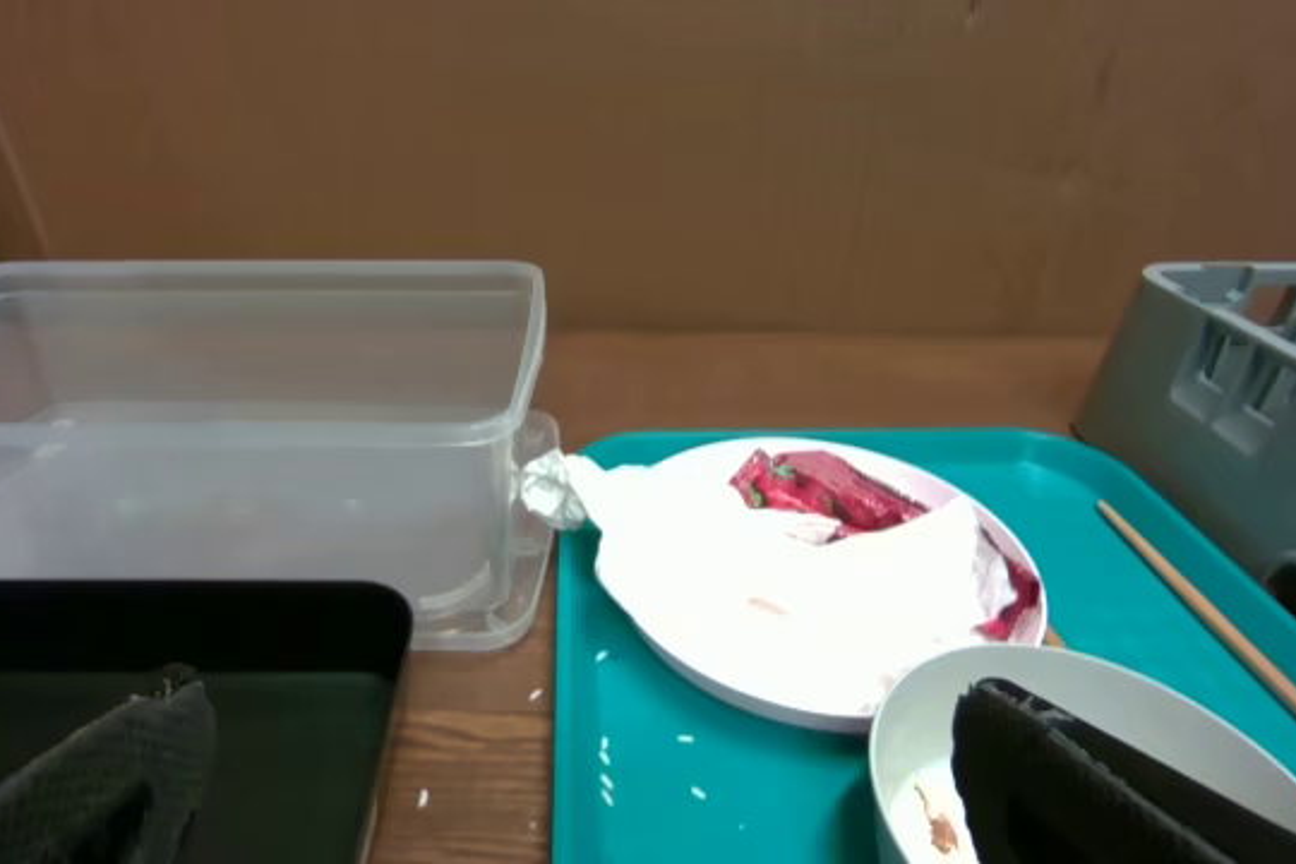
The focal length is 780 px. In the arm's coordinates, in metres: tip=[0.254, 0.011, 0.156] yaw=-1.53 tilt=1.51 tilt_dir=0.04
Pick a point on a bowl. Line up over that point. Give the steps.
Bowl: at (1131, 706)
Spot straight below the gripper: below the picture
Gap right in the picture ≈ 0.174 m
Gap up in the picture ≈ 0.103 m
Picture right, in the arm's axes = (cos(yaw), sin(yaw)) = (cos(-1.53), sin(-1.53)) = (0.041, -0.999)
Picture up, in the arm's axes = (-sin(yaw), cos(yaw)) = (0.999, 0.041)
Move = gap right * picture right + gap up * picture up = 0.174 * (0.041, -0.999) + 0.103 * (0.999, 0.041) = (0.110, -0.170) m
New position = tip + move = (0.254, 0.011) + (0.110, -0.170) = (0.364, -0.159) m
Distance to move = sqrt(0.110^2 + (-0.170)^2) = 0.202 m
Lined up before moving (within 0.02 m)? 0.202 >= 0.02, so no
